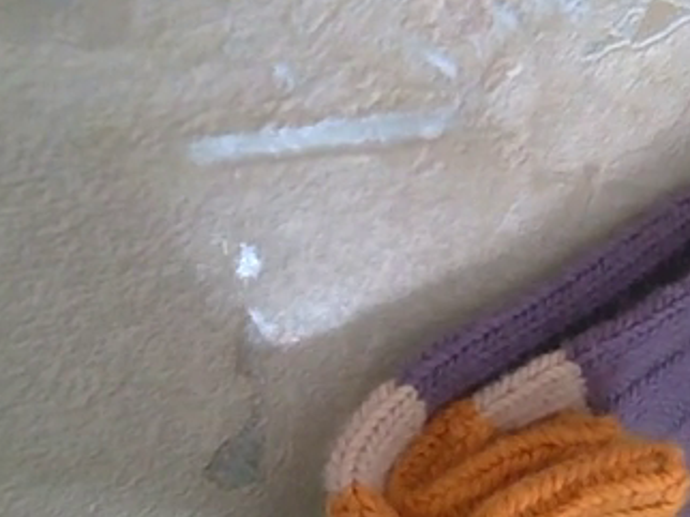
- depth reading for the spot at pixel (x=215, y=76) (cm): 7
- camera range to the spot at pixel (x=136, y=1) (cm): 7
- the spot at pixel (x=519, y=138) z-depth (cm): 8
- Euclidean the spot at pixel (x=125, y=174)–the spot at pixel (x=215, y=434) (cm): 3
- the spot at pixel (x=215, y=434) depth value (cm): 8
